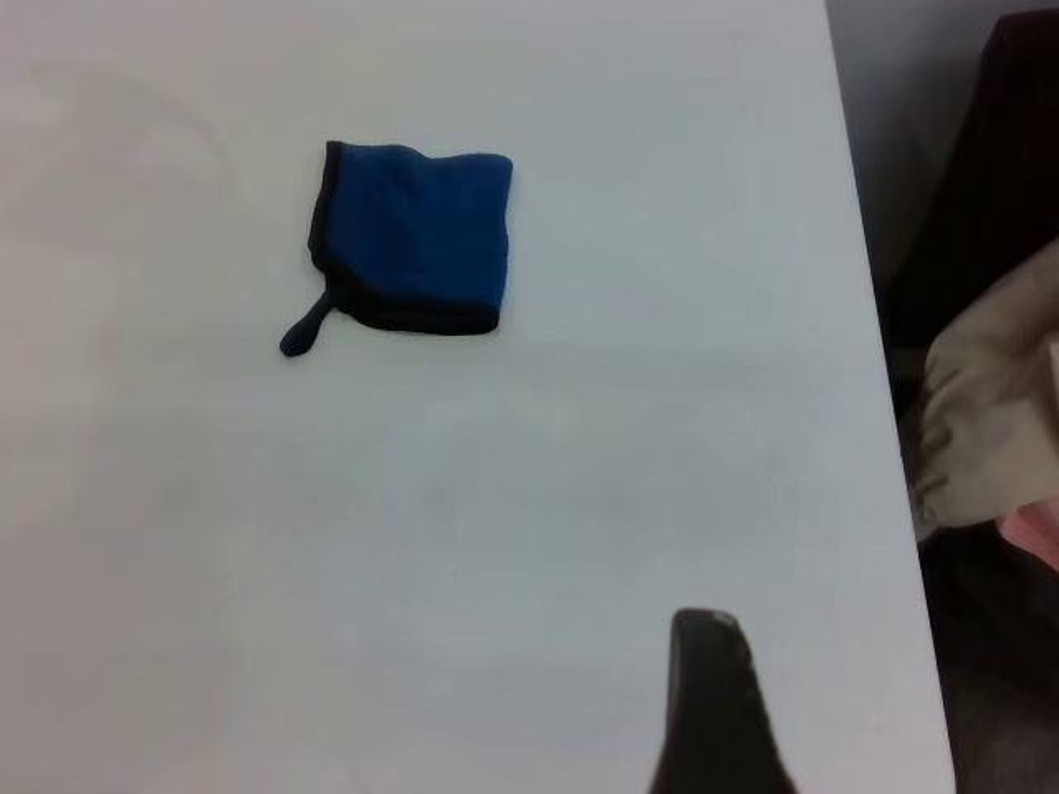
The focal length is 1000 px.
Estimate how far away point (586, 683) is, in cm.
45.7
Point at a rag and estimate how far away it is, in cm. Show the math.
Pixel: (414, 240)
Opposite edges: (310, 248), (507, 263)
Apparent size = √((507 - 310)² + (263 - 248)²) = 198 px
True size ≈ 10.9 cm
Depth = focal length × true size / apparent size = 1000 × 10.9 / 198 = 55.1 cm
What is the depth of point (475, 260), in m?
0.55
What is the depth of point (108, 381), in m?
0.52
